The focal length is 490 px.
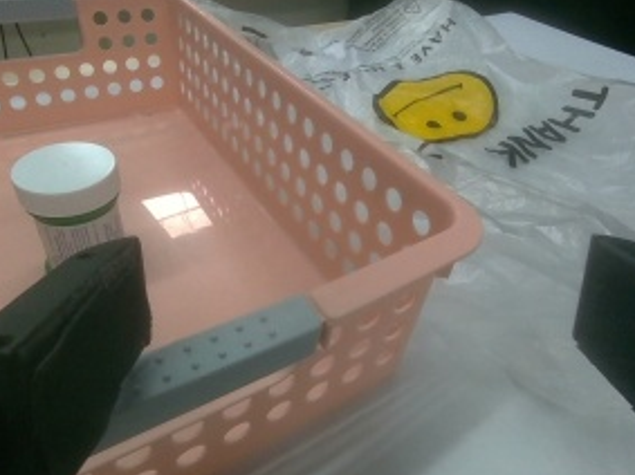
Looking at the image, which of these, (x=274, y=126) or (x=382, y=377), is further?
(x=274, y=126)

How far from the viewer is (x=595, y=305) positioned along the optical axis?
0.088m

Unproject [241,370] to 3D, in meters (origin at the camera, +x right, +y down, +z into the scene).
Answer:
(-0.017, 0.029, 0.108)

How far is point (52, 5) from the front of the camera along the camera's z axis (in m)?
0.292

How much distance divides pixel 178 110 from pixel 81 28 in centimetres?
8.1

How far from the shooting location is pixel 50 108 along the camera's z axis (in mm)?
320

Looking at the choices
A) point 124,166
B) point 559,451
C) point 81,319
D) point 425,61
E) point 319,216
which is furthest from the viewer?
point 425,61

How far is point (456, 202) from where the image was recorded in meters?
0.155

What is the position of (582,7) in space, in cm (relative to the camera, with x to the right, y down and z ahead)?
(36.3, -31.6, 65.9)

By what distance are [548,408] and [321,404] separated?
0.316 feet

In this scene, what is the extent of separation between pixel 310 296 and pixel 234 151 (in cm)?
19.0

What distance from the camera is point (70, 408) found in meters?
0.063

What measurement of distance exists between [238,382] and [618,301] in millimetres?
77

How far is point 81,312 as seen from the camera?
0.066 meters

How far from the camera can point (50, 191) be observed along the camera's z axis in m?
0.185

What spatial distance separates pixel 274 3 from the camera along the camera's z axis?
5.569ft

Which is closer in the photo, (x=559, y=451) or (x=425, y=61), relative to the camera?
(x=559, y=451)

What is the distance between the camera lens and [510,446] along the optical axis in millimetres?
187

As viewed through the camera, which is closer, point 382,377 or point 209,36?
point 382,377

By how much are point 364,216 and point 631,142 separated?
30.5cm

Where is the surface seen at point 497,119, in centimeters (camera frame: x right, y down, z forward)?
(14.1, -9.3, 38.2)

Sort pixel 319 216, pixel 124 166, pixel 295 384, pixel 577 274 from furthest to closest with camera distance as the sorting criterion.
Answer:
pixel 124 166
pixel 577 274
pixel 319 216
pixel 295 384

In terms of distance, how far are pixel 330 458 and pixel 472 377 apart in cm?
7.1
